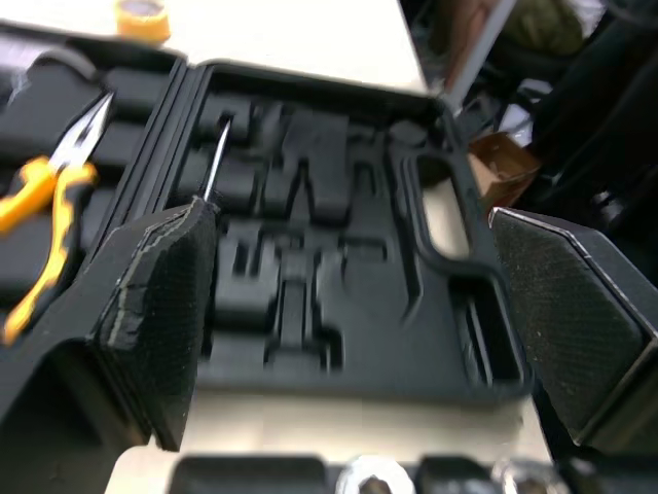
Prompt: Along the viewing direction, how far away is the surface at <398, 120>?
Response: Around 12.2 inches.

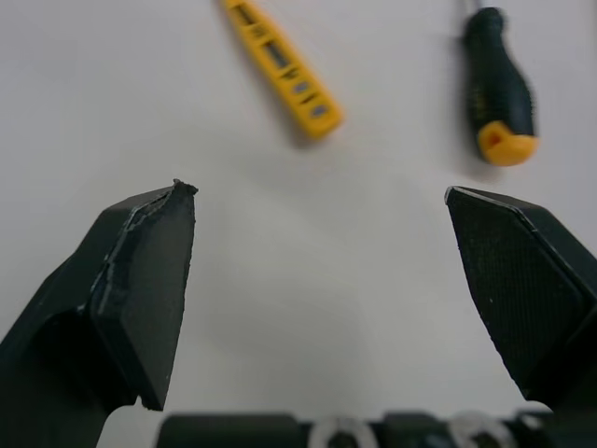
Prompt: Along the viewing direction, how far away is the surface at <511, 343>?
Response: Around 2.8 inches.

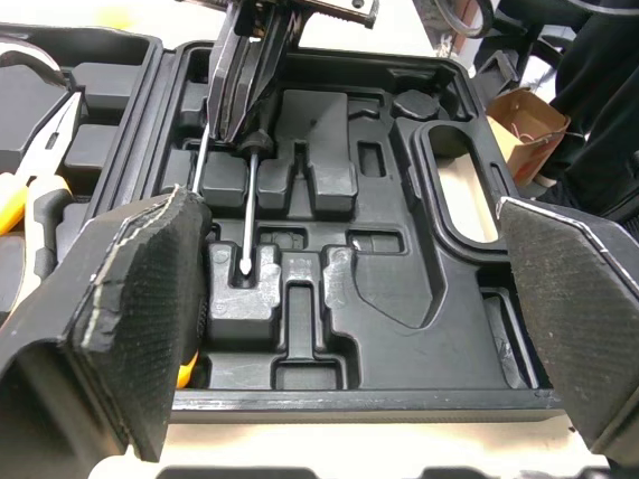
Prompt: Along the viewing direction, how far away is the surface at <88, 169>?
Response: Around 8.5 inches.

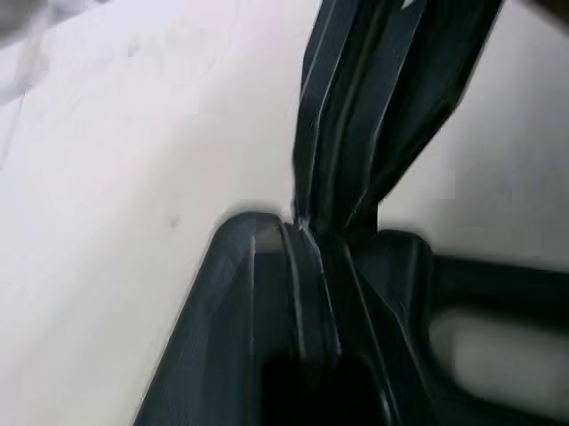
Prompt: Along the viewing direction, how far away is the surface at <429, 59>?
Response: Around 2.7 inches.

